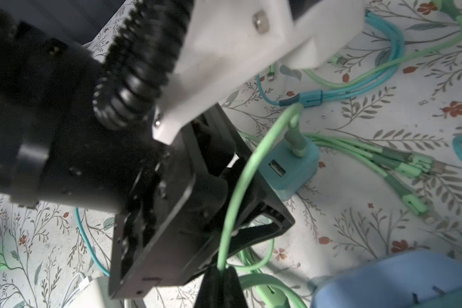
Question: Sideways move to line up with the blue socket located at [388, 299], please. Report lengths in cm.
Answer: 9.9 centimetres right

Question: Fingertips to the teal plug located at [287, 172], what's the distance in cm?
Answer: 8.0 centimetres

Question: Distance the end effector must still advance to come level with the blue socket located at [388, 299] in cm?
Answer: 1.3 centimetres

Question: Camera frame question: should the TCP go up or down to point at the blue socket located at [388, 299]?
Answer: down

